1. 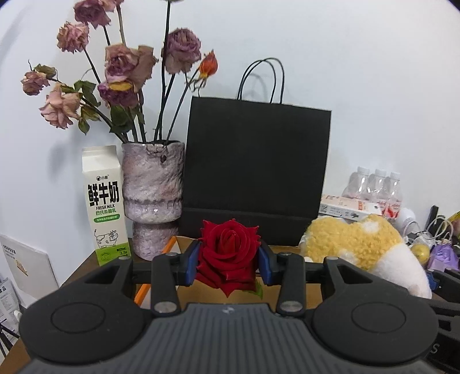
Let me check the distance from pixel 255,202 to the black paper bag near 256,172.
5.2 cm
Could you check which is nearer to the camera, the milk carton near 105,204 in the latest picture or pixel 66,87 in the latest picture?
pixel 66,87 in the latest picture
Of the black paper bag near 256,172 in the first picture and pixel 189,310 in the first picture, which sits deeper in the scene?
the black paper bag near 256,172 in the first picture
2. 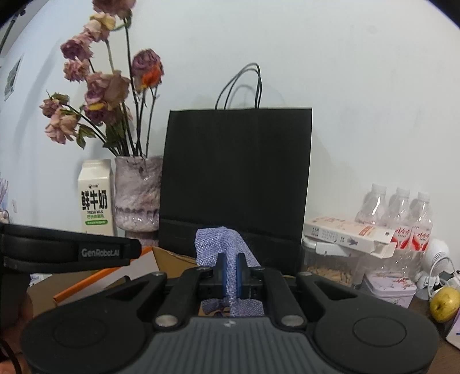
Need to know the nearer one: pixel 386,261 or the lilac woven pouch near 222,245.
the lilac woven pouch near 222,245
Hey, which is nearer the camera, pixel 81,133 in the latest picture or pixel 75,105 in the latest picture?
pixel 81,133 in the latest picture
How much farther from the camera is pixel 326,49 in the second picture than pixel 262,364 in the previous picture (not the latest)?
29.5 cm
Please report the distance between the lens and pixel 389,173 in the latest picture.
34.9 cm
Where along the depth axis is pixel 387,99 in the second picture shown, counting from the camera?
31.8 cm
